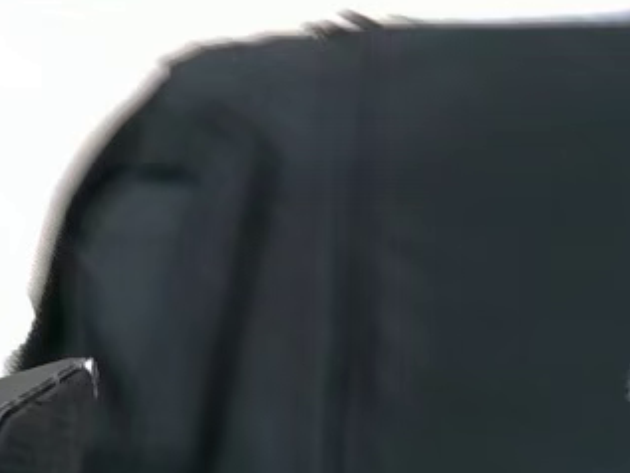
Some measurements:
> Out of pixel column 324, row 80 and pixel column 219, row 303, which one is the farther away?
pixel column 324, row 80
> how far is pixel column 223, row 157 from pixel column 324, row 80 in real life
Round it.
about 5 cm
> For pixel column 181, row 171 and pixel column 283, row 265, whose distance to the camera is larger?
pixel column 181, row 171
